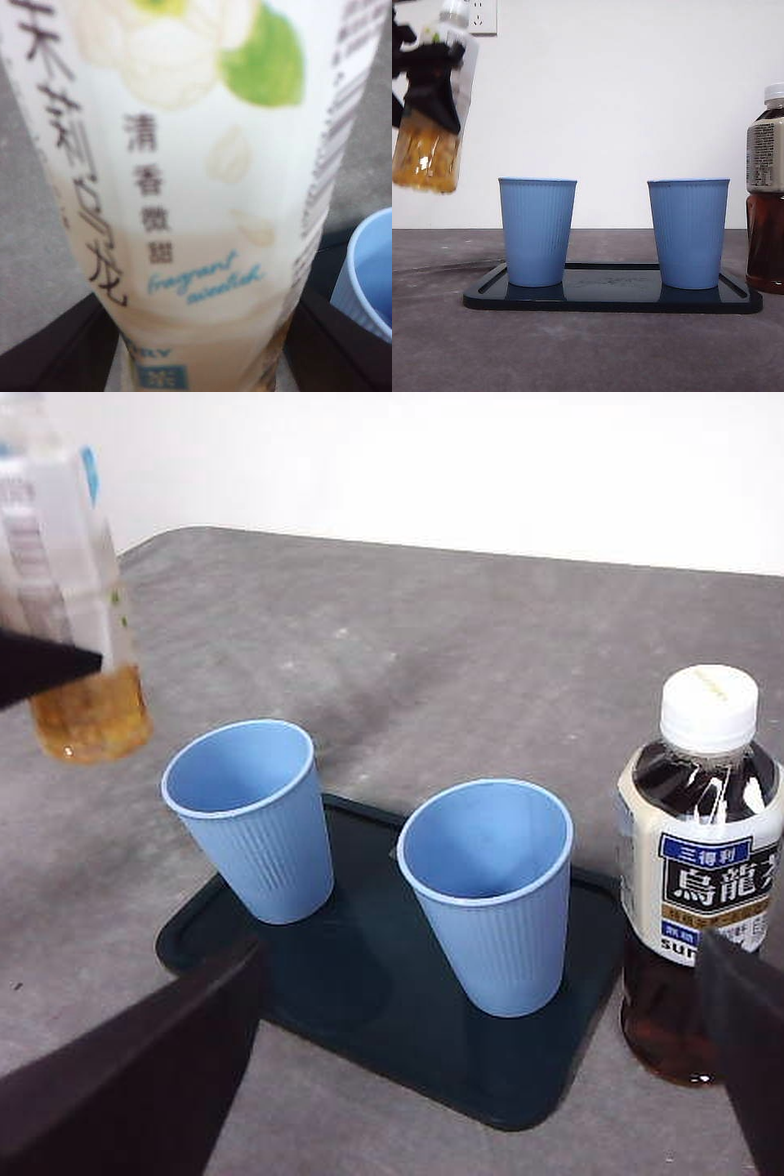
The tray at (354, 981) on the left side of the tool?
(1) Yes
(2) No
(1) Yes

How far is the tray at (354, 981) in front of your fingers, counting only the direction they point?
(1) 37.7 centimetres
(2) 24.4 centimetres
(2) 24.4 centimetres

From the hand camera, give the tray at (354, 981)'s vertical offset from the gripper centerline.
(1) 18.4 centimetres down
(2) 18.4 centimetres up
(1) 18.4 centimetres down

